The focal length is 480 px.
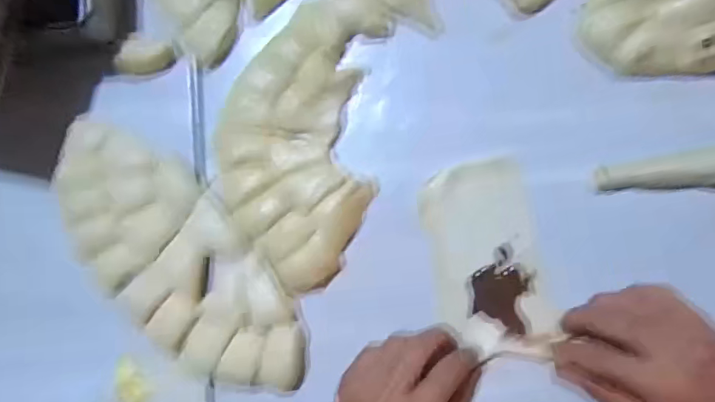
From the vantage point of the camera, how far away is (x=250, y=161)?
0.401 meters

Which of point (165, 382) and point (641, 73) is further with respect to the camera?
point (165, 382)

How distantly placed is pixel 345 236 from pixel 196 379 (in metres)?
0.172

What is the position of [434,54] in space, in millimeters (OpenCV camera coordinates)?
(65, -123, 404)

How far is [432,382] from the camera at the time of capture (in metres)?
0.341

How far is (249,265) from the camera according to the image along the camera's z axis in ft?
1.305

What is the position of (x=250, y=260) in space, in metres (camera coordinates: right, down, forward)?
(-0.088, 0.049, 0.398)

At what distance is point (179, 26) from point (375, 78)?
18.3 centimetres

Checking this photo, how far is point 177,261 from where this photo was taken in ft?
1.332

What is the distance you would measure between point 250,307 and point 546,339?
9.16 inches

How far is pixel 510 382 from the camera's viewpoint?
1.214 feet

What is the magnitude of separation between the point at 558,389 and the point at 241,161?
0.301 meters

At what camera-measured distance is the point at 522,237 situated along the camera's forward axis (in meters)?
0.384

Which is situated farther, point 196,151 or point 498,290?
point 196,151

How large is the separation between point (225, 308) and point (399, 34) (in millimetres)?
270

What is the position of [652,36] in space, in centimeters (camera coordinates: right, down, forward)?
(22.2, -12.4, 36.6)

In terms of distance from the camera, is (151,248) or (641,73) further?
(151,248)

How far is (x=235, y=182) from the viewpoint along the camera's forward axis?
401 mm

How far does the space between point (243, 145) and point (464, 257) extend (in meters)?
0.203

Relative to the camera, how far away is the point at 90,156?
412mm

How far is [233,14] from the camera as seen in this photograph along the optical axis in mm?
422
